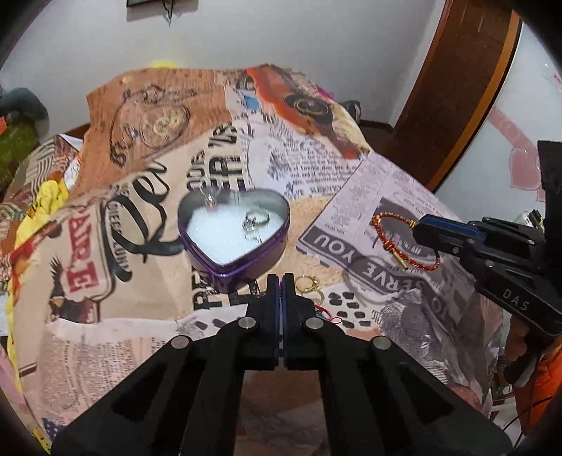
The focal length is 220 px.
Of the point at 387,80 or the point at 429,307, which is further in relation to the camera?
the point at 387,80

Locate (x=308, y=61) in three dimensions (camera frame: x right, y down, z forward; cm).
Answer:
(18.5, -115.2, 117.9)

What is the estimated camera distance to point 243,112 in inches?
15.89

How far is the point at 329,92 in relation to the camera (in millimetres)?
1463

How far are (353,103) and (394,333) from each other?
1.661 m

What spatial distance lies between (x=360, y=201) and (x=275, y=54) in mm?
1364

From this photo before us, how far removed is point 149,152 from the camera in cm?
38.4

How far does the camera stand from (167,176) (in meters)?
0.261

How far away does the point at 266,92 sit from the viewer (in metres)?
0.589

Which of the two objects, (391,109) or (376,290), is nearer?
(376,290)

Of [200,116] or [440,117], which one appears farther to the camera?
[440,117]

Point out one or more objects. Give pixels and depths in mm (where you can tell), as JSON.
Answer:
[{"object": "bed cover", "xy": [105, 316], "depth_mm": 130}, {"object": "wooden door", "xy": [457, 88]}, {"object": "red beaded bracelet", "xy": [325, 312]}, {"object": "purple heart-shaped tin", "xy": [242, 246], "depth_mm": 168}]

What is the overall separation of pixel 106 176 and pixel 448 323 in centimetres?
61.2

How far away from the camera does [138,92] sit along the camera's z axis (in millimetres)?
373

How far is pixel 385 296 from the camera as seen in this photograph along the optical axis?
0.567ft

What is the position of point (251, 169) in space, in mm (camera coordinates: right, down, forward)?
(-39, -73, 270)

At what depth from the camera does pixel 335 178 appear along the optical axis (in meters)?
0.290

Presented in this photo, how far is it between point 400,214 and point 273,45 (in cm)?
138.3
